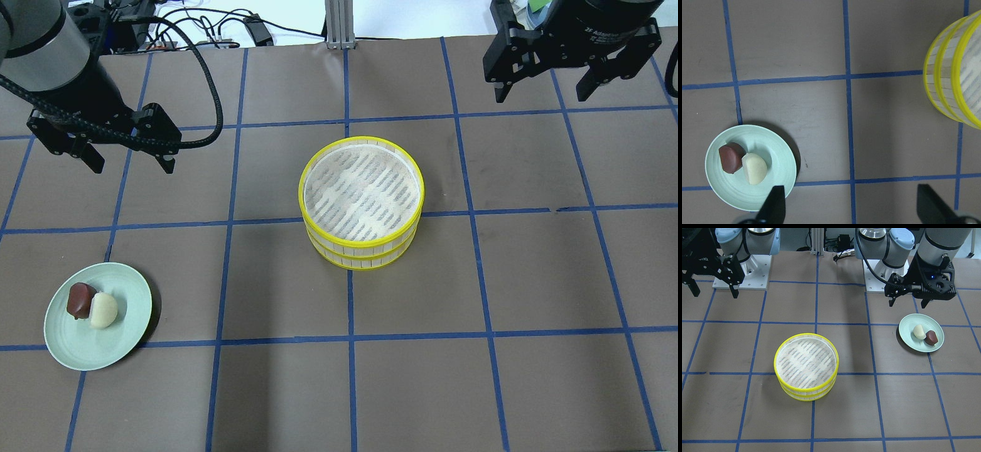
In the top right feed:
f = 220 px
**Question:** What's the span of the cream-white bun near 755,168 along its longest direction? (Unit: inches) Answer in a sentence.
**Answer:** The longest side of the cream-white bun near 755,168 is approximately 2.6 in.

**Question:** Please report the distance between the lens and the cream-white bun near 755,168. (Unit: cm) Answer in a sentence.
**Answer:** Along the camera's viewing axis, the cream-white bun near 755,168 is 44.7 cm out.

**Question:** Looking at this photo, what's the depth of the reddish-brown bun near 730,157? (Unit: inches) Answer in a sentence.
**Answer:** The reddish-brown bun near 730,157 appears at a camera distance of 17.7 in.

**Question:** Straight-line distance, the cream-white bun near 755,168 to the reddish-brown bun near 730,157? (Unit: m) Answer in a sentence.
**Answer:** Going straight from the cream-white bun near 755,168 to the reddish-brown bun near 730,157 covers 0.058 m.

